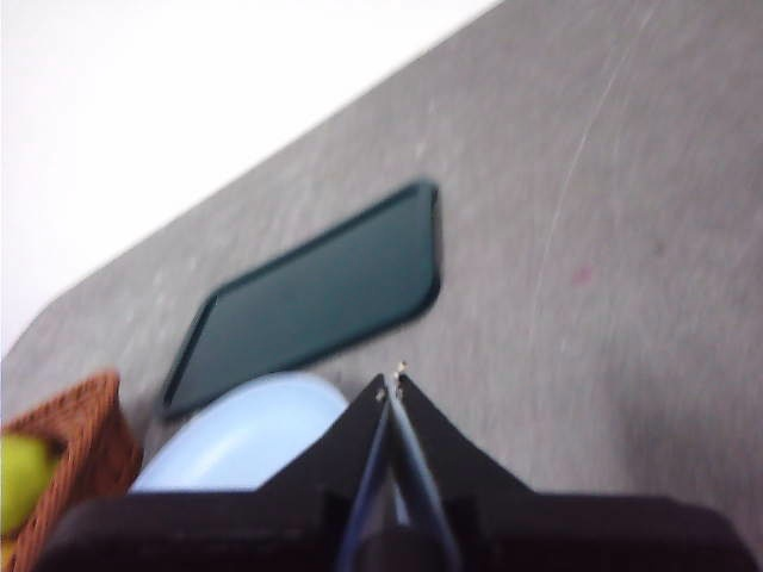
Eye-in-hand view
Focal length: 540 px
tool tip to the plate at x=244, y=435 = 24.1 cm
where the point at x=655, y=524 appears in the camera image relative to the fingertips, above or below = below
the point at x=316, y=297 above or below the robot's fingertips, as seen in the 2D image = above
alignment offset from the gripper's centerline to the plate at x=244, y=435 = 9.2 cm left, then 13.8 cm down
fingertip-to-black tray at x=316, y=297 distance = 29.2 cm
